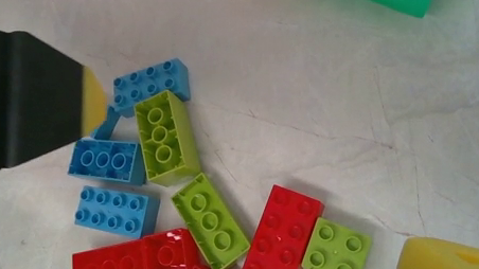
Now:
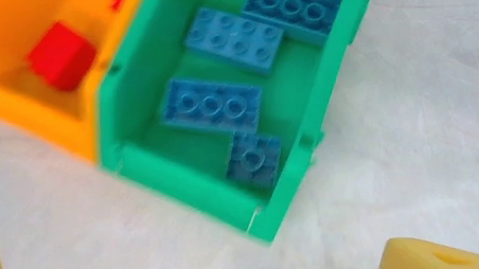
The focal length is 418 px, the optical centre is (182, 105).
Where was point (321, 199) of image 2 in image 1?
out of view
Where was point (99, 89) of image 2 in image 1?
out of view
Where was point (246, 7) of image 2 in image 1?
out of view
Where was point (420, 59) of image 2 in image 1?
out of view
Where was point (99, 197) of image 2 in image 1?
[259, 2]
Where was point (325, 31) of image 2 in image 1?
out of view
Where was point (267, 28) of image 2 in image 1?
out of view
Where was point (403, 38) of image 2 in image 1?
out of view
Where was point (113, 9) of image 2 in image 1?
out of view
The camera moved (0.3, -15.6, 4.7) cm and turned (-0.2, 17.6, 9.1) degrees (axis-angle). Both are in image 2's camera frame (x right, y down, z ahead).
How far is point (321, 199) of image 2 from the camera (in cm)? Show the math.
In image 1: out of view, so can't triangulate
Estimated depth ≈ 27.1 cm
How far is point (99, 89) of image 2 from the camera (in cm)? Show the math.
In image 1: out of view, so can't triangulate
Estimated depth ≈ 24.0 cm
